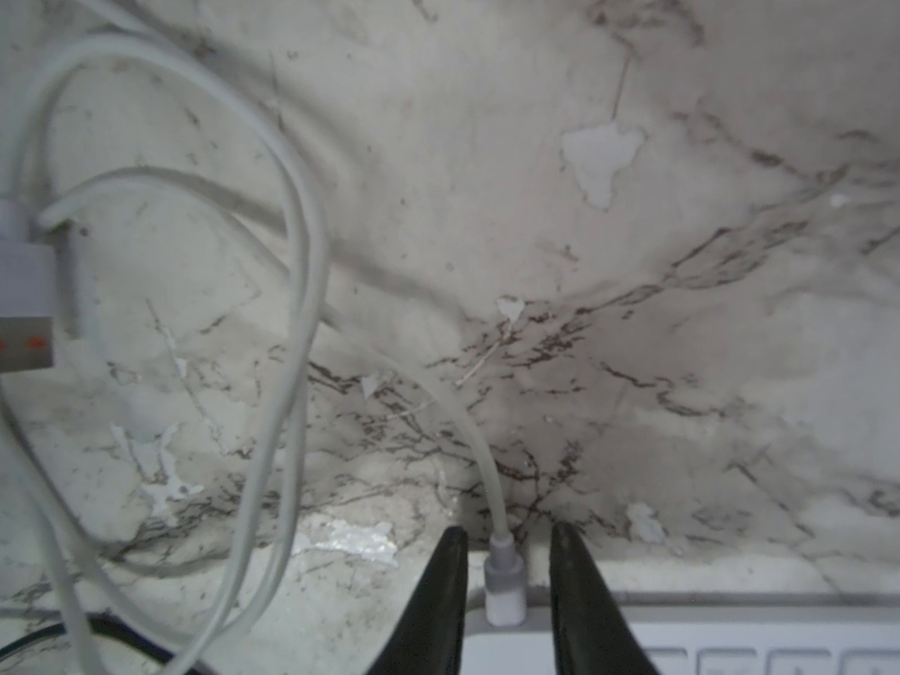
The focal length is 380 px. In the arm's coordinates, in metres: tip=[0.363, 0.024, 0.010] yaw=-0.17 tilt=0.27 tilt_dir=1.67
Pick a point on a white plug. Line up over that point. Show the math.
White plug: pixel (505, 590)
Going straight down, the gripper lands at: (500, 550)
Gap right in the picture ≈ 0.002 m
Gap up in the picture ≈ -0.009 m
Picture right, in the arm's axes = (cos(yaw), sin(yaw)) = (cos(-0.17), sin(-0.17)) = (0.986, -0.169)
Picture up, in the arm's axes = (-sin(yaw), cos(yaw)) = (0.169, 0.986)
Move = gap right · picture right + gap up · picture up = 0.002 · (0.986, -0.169) + (-0.009) · (0.169, 0.986) = (0.000, -0.009) m
New position = tip + move = (0.363, 0.024) + (0.000, -0.009) = (0.363, 0.015) m
Length of the move = √(0.000² + (-0.009)²) = 0.009 m
Lined up before the move (within 0.02 m)? 0.009 < 0.02, so yes
